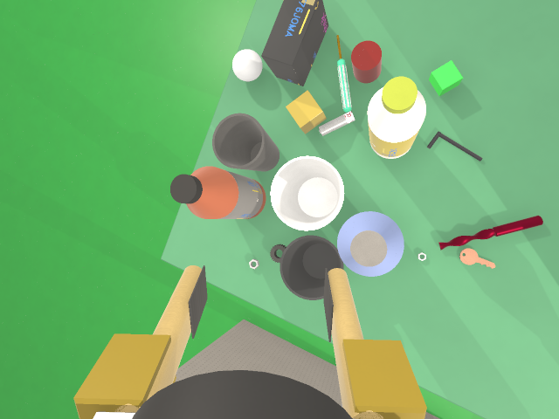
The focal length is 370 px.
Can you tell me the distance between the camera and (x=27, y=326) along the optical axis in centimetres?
158.4

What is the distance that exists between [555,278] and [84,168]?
159.5cm

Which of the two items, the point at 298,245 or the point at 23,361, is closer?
the point at 298,245

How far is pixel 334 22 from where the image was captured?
53.0cm

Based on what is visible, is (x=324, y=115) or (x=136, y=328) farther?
(x=136, y=328)

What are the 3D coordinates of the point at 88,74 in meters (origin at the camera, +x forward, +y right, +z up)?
(1.536, -0.794, 0.561)

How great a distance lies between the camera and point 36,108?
160.1 centimetres

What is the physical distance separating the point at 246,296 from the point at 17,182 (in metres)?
1.549

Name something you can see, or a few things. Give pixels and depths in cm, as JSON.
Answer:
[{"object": "gear", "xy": [274, 250], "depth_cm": 53.2}, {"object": "cup", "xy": [307, 193], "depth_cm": 53.0}, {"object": "nut", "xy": [251, 265], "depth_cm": 54.8}, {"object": "bottle", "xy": [370, 243], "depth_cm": 30.8}]

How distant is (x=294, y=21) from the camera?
46.7cm

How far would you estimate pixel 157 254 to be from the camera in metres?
1.432

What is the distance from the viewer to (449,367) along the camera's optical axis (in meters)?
0.480

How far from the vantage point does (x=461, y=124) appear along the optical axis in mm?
484

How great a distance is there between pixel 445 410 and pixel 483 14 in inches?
45.05

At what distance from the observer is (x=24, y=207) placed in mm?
1605

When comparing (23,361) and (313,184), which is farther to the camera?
(23,361)

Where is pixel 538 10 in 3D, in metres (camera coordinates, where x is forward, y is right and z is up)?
(0.464, 0.326, 0.250)

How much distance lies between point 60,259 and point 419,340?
1.530 metres
